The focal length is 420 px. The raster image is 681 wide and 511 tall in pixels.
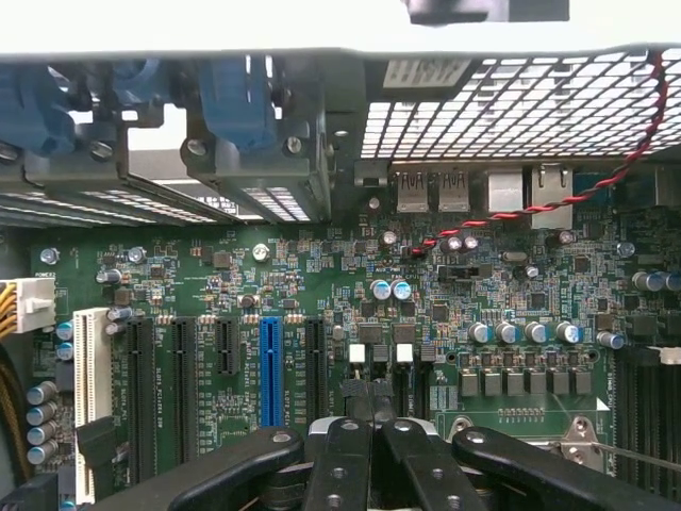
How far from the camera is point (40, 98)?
0.250ft

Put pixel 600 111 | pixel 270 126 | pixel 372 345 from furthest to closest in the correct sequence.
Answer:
pixel 372 345 → pixel 600 111 → pixel 270 126

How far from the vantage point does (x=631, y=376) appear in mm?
194

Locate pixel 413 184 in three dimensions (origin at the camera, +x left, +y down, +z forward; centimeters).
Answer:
(-3.2, -3.3, 18.1)

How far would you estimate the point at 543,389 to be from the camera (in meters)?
0.19

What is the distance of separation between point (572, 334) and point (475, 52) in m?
0.18

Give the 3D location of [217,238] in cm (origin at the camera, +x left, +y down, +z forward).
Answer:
(5.8, -1.0, 19.9)

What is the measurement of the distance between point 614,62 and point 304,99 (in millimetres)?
62

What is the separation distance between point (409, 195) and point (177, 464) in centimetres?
16.4

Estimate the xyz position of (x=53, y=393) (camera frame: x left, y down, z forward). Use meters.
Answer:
(0.136, 0.063, 0.197)

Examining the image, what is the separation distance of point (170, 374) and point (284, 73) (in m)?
0.16

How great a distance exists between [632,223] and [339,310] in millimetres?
145

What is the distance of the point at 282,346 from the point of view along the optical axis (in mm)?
195

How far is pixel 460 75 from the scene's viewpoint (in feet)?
0.20

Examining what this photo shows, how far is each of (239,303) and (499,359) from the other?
12.5 cm

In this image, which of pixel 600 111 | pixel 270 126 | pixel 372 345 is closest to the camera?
pixel 270 126

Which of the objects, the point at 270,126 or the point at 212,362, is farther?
the point at 212,362

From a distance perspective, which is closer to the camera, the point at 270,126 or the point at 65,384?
the point at 270,126

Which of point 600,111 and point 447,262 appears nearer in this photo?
point 600,111

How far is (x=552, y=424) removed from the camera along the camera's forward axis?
0.20 m

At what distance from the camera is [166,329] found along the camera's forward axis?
199 mm

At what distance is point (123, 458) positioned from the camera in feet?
0.63

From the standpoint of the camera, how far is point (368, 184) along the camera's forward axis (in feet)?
0.57
